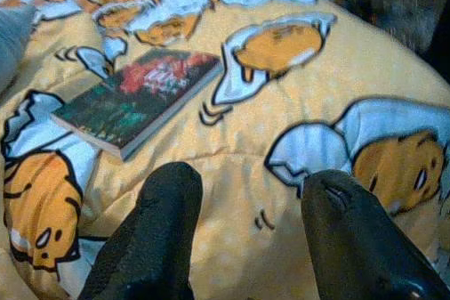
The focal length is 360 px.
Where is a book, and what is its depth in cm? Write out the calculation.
Pixel: (116, 115)
Endpoints: (84, 138), (212, 55)
Size in the image = sqrt((212 - 84)^2 + (138 - 55)^2) = 153 px
Real size ≈ 21.0 cm
Depth = focal length * real size / size in the image = 360 * 21.0 / 153 = 49.4 cm
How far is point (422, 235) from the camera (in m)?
0.48
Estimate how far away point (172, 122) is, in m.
0.44
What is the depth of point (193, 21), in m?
0.65
